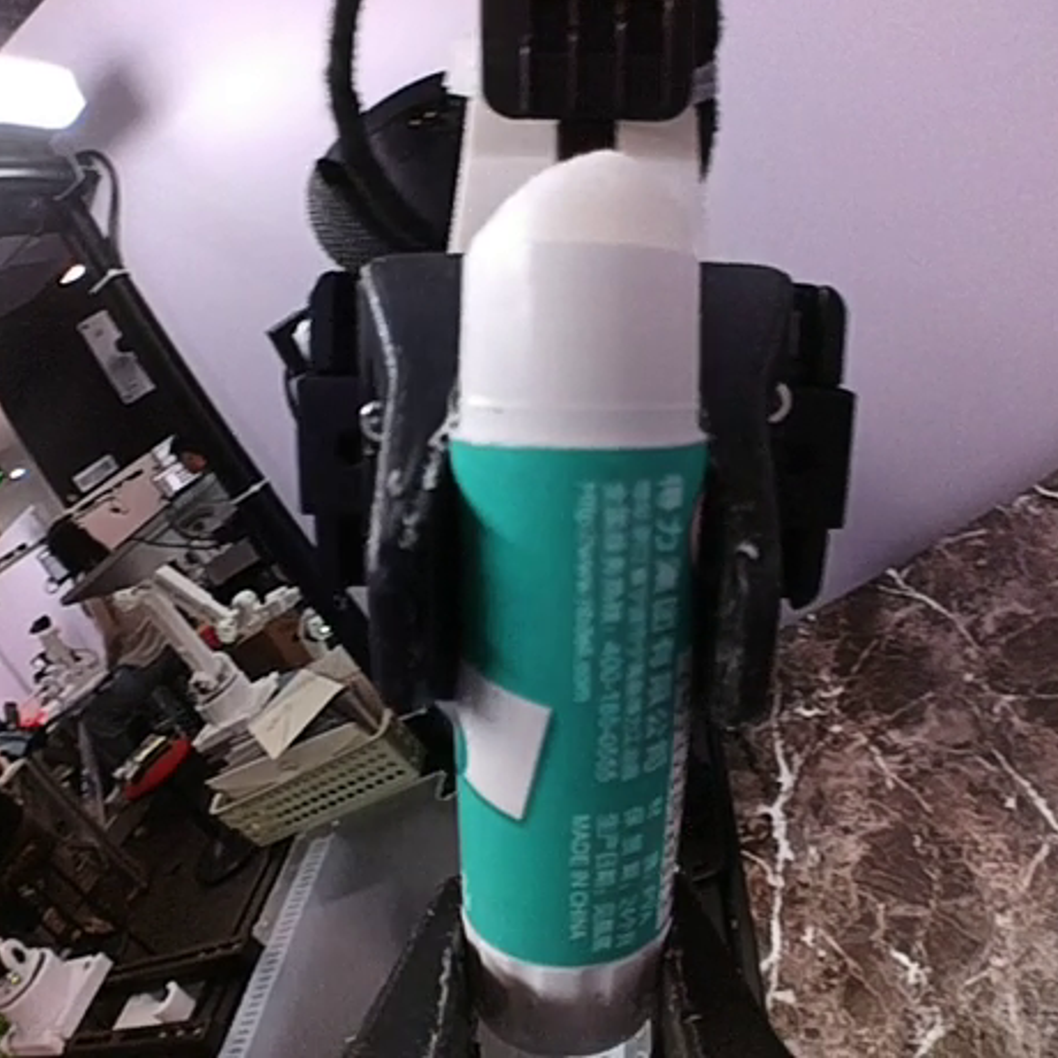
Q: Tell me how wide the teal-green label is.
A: I'd put it at 2.0 centimetres.
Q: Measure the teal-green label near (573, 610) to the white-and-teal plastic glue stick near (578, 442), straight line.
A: That's roughly 1.4 centimetres.
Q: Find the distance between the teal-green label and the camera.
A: Around 6.3 centimetres.
